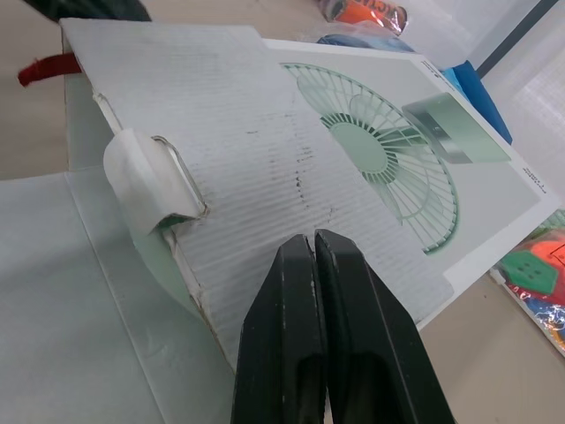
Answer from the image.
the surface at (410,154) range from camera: 17.3 centimetres
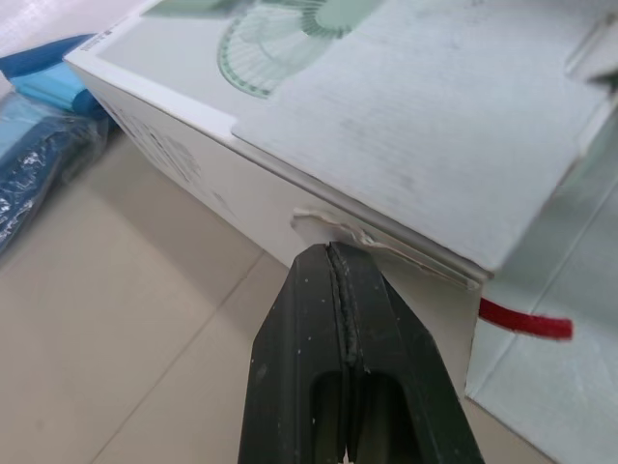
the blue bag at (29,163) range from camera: 25.6 centimetres
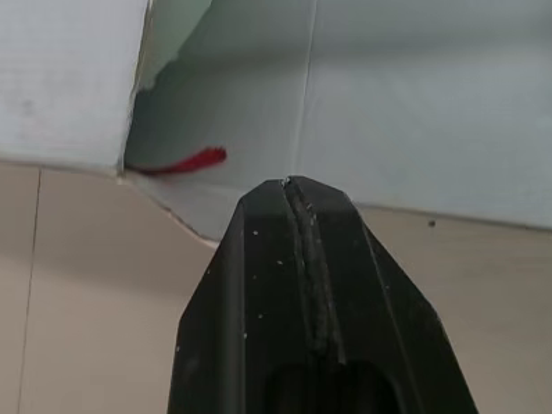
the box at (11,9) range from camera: 11.2 centimetres
